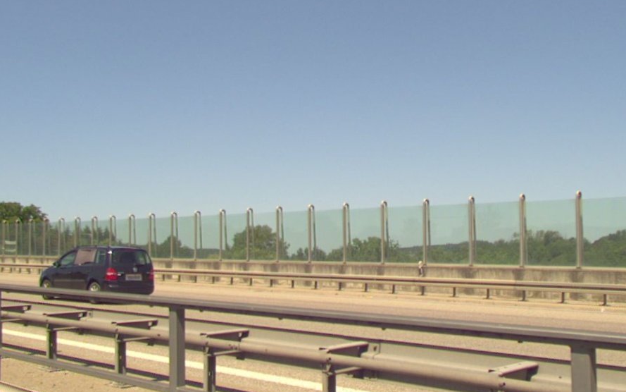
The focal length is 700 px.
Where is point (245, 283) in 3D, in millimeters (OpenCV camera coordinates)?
(-3235, 4074, 33508)

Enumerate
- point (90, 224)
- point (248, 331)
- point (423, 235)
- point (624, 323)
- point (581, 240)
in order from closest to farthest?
point (248, 331), point (624, 323), point (581, 240), point (423, 235), point (90, 224)

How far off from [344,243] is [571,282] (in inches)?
387

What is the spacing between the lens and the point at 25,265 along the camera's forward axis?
48.4 m

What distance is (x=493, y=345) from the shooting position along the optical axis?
1142cm

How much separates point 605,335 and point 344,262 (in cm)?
1687

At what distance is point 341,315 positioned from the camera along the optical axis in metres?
17.5

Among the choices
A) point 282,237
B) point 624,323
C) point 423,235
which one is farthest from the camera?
point 282,237

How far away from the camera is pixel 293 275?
97.7ft

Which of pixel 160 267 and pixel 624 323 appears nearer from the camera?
pixel 624 323

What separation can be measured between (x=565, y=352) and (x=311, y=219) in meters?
20.9

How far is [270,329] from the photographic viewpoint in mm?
13522

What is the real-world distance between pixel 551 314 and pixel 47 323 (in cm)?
1527

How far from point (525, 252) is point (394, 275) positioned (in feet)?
18.0

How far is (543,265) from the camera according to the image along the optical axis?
78.4 feet

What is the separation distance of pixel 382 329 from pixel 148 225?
27.2 m

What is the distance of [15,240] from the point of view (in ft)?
163

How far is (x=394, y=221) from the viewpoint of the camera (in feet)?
92.9

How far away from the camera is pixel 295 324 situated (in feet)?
48.1

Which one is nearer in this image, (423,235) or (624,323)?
(624,323)

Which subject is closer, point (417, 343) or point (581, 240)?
point (417, 343)

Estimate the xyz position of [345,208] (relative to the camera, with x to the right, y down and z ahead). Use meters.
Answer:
(1.36, 0.53, 29.90)

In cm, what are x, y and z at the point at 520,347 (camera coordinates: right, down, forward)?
(332, 236, 1120)
